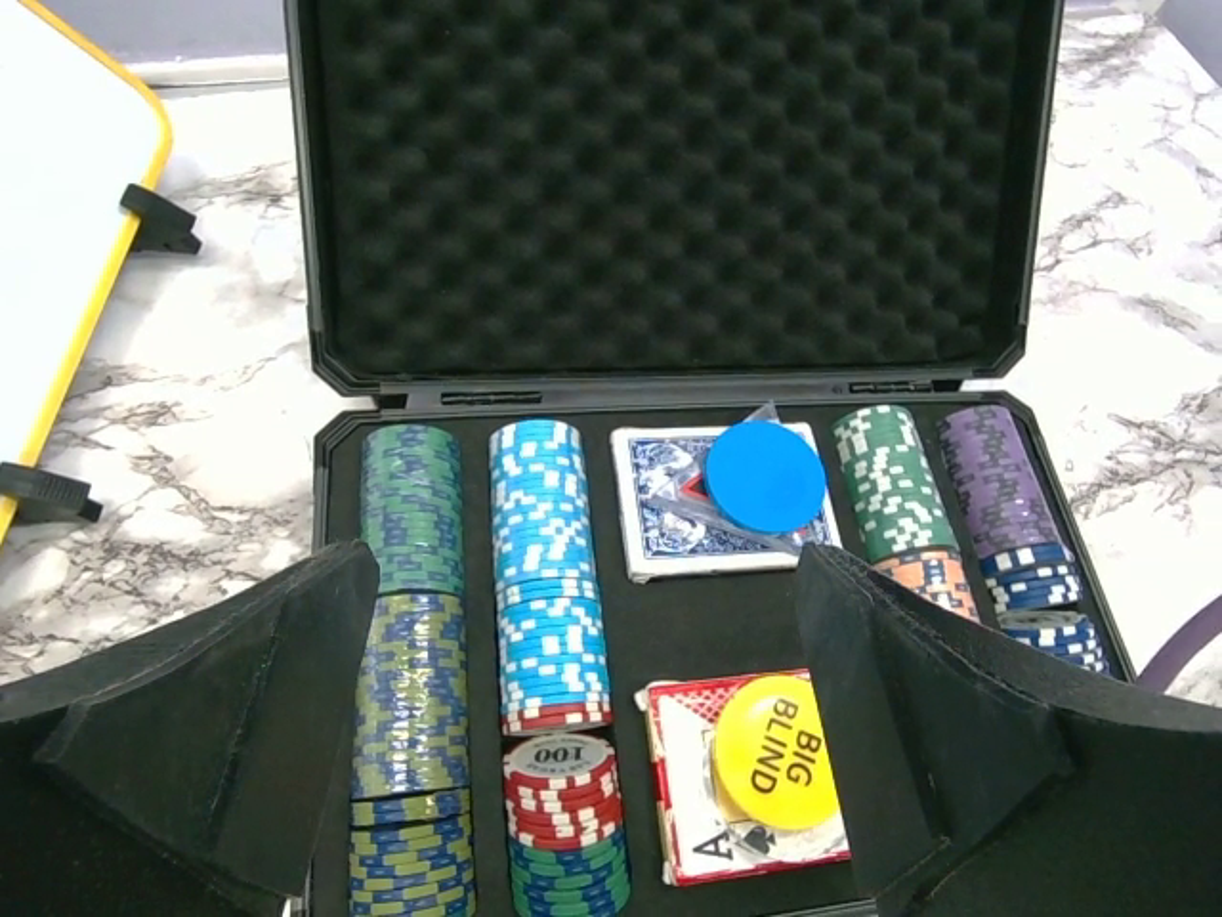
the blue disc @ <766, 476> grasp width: 50 mm
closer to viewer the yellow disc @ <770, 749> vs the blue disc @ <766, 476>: the yellow disc
